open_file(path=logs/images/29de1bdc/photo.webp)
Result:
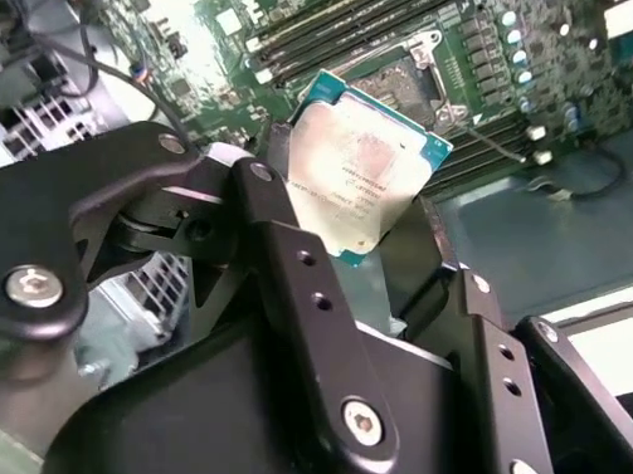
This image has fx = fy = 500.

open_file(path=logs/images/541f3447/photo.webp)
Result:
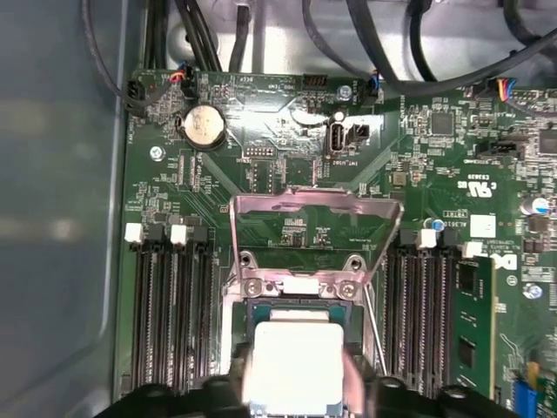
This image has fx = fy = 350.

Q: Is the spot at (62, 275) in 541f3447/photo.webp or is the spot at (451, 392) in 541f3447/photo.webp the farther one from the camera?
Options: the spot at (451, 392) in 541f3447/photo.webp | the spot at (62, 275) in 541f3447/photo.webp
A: the spot at (62, 275) in 541f3447/photo.webp
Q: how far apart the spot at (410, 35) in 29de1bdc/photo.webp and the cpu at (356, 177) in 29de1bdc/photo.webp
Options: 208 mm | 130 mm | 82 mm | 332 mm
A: 208 mm
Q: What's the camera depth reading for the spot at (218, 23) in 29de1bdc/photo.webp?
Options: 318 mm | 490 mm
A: 318 mm
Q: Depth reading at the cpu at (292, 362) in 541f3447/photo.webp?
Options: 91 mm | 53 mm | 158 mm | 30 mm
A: 158 mm
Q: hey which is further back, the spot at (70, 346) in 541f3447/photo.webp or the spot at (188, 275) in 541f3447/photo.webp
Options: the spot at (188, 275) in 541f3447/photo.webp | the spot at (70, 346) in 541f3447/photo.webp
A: the spot at (188, 275) in 541f3447/photo.webp
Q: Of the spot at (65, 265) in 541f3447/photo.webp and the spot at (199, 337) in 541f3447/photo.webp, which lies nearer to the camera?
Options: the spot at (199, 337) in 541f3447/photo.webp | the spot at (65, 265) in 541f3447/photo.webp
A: the spot at (65, 265) in 541f3447/photo.webp
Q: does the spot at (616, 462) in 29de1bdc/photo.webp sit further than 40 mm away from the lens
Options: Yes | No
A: Yes
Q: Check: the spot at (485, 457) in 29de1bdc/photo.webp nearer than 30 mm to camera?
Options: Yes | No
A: No
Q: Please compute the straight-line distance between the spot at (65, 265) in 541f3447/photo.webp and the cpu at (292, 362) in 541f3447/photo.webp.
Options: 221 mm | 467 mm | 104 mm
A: 104 mm
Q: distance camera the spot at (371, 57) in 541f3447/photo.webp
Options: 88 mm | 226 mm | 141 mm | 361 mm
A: 141 mm
